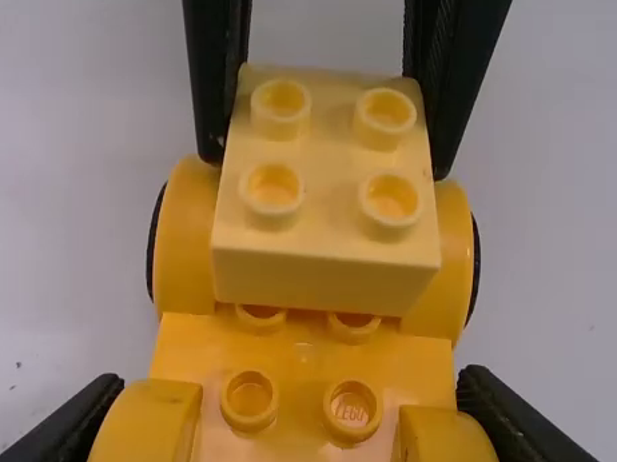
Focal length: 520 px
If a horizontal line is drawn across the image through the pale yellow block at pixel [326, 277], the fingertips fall below it.
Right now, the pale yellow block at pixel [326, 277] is 1.3 in from the gripper tips.
